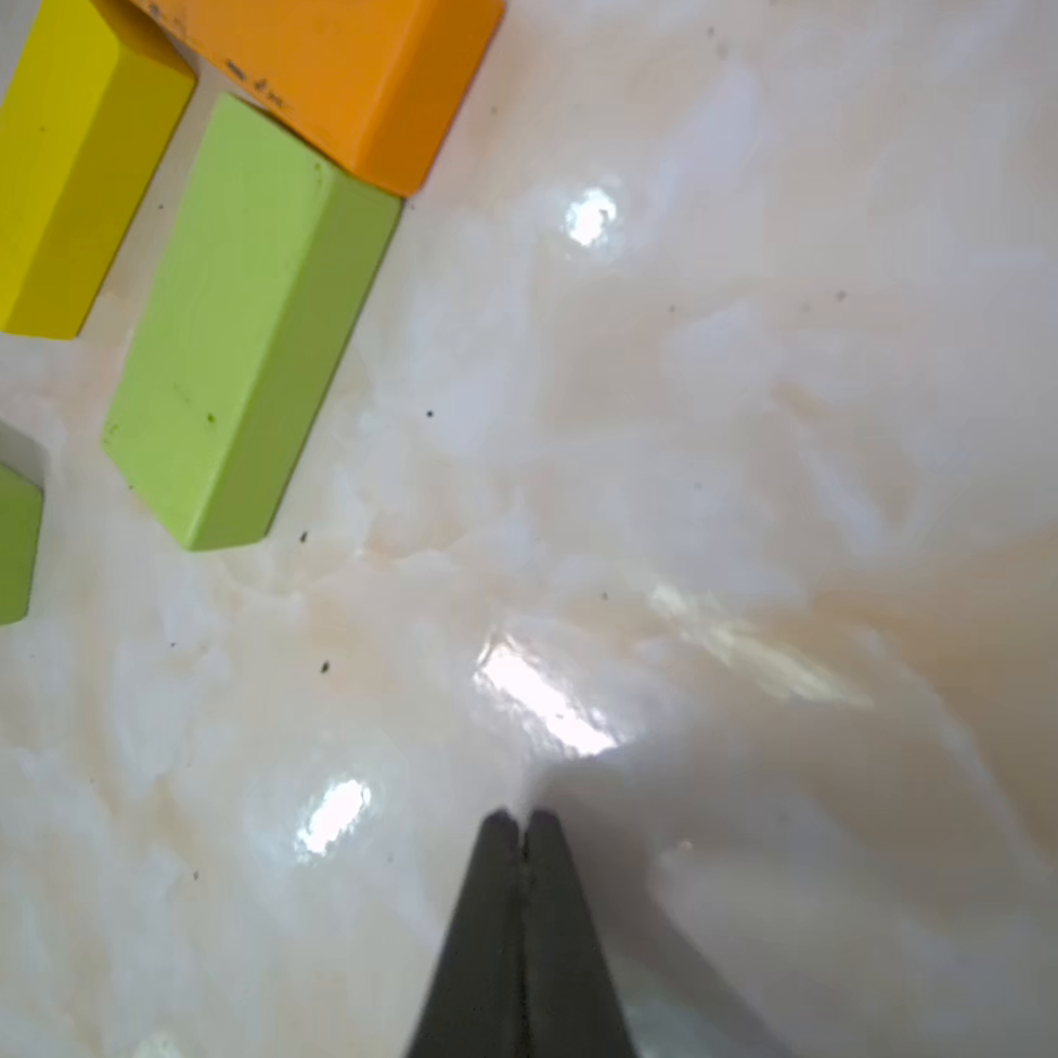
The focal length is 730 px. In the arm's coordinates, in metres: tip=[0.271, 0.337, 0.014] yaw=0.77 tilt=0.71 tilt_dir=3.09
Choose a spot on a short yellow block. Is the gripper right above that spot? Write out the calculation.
Short yellow block: pixel (103, 81)
Where the gripper would land: (551, 860)
Gap right in the image ≈ -0.078 m
Gap up in the image ≈ 0.112 m
Image right, in the arm's axes = (cos(yaw), sin(yaw)) = (cos(0.77), sin(0.77)) = (0.718, 0.696)
Image up, in the arm's axes = (-sin(yaw), cos(yaw)) = (-0.696, 0.718)
Move = gap right · image right + gap up · image up = -0.078 · (0.718, 0.696) + 0.112 · (-0.696, 0.718) = (-0.134, 0.026) m
Goal = tip + move = (0.271, 0.337) + (-0.134, 0.026) = (0.137, 0.363) m
Length of the move = √((-0.134)² + 0.026²) = 0.136 m
Lined up (within 0.02 m)? 0.136 ≥ 0.02, so no
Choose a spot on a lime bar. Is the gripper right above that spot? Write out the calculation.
Lime bar: pixel (284, 230)
Where the gripper would land: (551, 860)
Gap right in the image ≈ -0.033 m
Gap up in the image ≈ 0.081 m
Image right, in the arm's axes = (cos(yaw), sin(yaw)) = (cos(0.77), sin(0.77)) = (0.718, 0.696)
Image up, in the arm's axes = (-sin(yaw), cos(yaw)) = (-0.696, 0.718)
Move = gap right · image right + gap up · image up = -0.033 · (0.718, 0.696) + 0.081 · (-0.696, 0.718) = (-0.080, 0.035) m
Goal = tip + move = (0.271, 0.337) + (-0.080, 0.035) = (0.191, 0.372) m
Length of the move = √((-0.080)² + 0.035²) = 0.087 m
Lined up (within 0.02 m)? 0.087 ≥ 0.02, so no
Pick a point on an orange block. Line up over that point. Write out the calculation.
Orange block: pixel (320, 0)
Where the gripper would land: (551, 860)
Gap right in the image ≈ -0.026 m
Gap up in the image ≈ 0.109 m
Image right, in the arm's axes = (cos(yaw), sin(yaw)) = (cos(0.77), sin(0.77)) = (0.718, 0.696)
Image up, in the arm's axes = (-sin(yaw), cos(yaw)) = (-0.696, 0.718)
Move = gap right · image right + gap up · image up = -0.026 · (0.718, 0.696) + 0.109 · (-0.696, 0.718) = (-0.095, 0.060) m
Goal = tip + move = (0.271, 0.337) + (-0.095, 0.060) = (0.176, 0.397) m
Length of the move = √((-0.095)² + 0.060²) = 0.112 m
Lined up before moving (within 0.02 m)? 0.112 ≥ 0.02, so no
